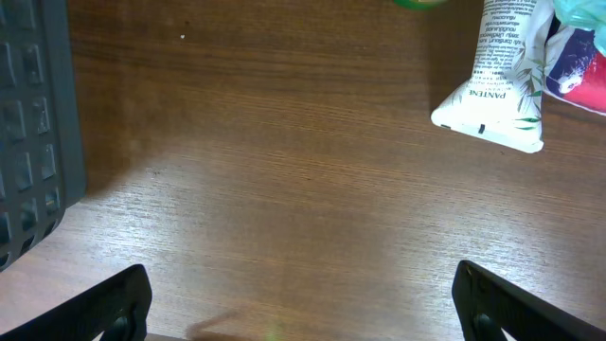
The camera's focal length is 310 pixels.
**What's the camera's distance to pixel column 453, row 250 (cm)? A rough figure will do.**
29cm

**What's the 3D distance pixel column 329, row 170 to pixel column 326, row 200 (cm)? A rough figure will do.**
3cm

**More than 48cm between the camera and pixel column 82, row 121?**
no

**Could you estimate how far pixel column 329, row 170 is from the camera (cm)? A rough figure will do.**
28cm

